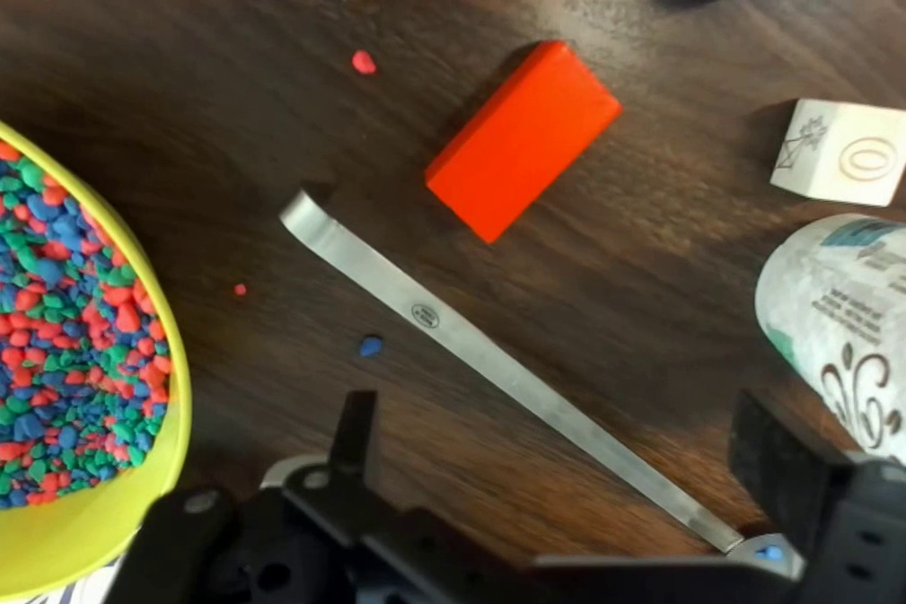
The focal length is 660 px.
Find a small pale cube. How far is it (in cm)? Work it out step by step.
Location: (848, 153)
Edges: (840, 202), (854, 103)
Apparent size = √((854 − 840)² + (202 − 103)²) = 100 px
Physical size ≈ 3.1 cm
Distance = focal length × physical size / apparent size = 660 × 3.1 / 100 = 20.5 cm
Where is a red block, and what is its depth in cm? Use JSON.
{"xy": [523, 144], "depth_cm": 20.7}
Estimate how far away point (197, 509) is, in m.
0.105
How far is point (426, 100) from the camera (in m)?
0.229
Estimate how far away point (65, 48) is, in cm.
21.9
